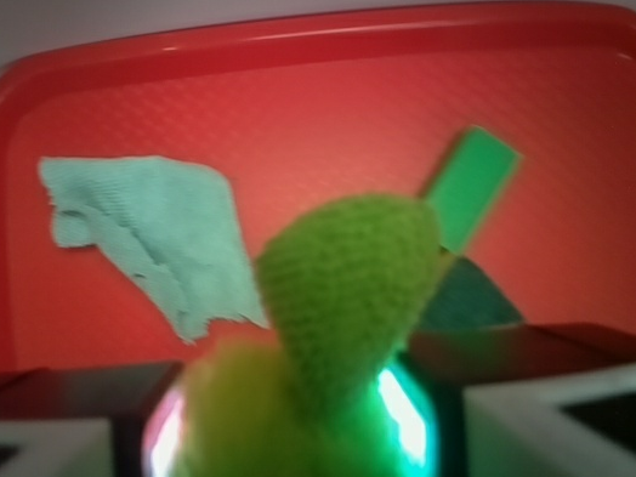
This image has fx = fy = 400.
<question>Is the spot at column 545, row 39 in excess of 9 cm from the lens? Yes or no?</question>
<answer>yes</answer>
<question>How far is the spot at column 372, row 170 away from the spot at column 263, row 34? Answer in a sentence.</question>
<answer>Measured point to point, the spot at column 372, row 170 and the spot at column 263, row 34 are 8.7 cm apart.</answer>
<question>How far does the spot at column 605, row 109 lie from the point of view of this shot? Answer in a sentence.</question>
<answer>As far as I can tell, the spot at column 605, row 109 is 21.7 cm from the camera.</answer>
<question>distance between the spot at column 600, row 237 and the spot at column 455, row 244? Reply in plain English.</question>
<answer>Straight-line distance, the spot at column 600, row 237 to the spot at column 455, row 244: 8.7 cm.</answer>
